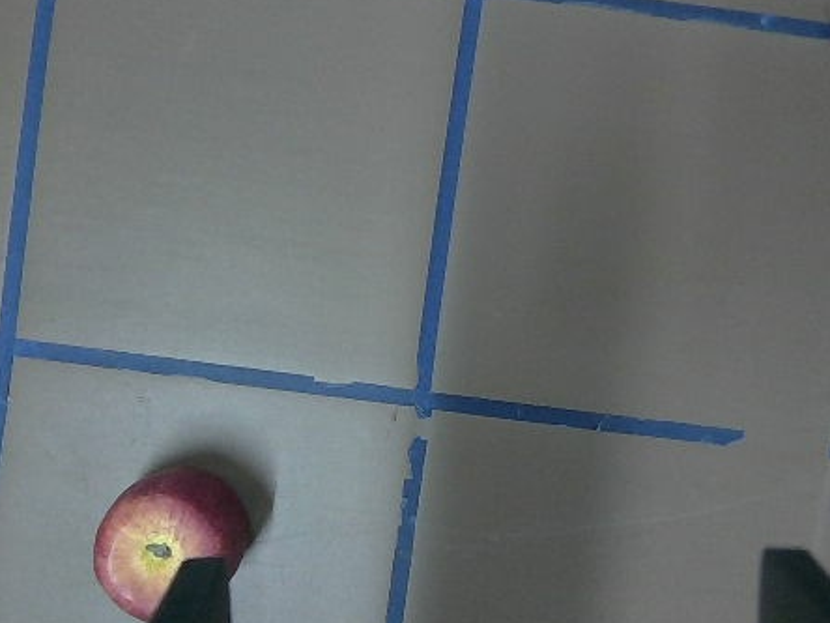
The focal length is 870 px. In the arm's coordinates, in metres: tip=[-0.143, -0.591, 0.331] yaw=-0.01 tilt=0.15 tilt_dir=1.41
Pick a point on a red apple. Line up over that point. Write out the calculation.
Red apple: at (169, 543)
Going straight down, the gripper lands at: (436, 379)
Gap right in the image ≈ -0.136 m
Gap up in the image ≈ -0.072 m
Image right, in the arm's axes = (cos(yaw), sin(yaw)) = (cos(-0.01), sin(-0.01)) = (1.000, -0.010)
Image up, in the arm's axes = (-sin(yaw), cos(yaw)) = (0.010, 1.000)
Move = gap right × image right + gap up × image up = -0.136 × (1.000, -0.010) + (-0.072) × (0.010, 1.000) = (-0.137, -0.071) m
Goal = tip + move = (-0.143, -0.591) + (-0.137, -0.071) = (-0.280, -0.662) m
Length of the move = √((-0.137)² + (-0.071)²) = 0.154 m
Lined up before the move (within 0.02 m)? 0.154 ≥ 0.02, so no
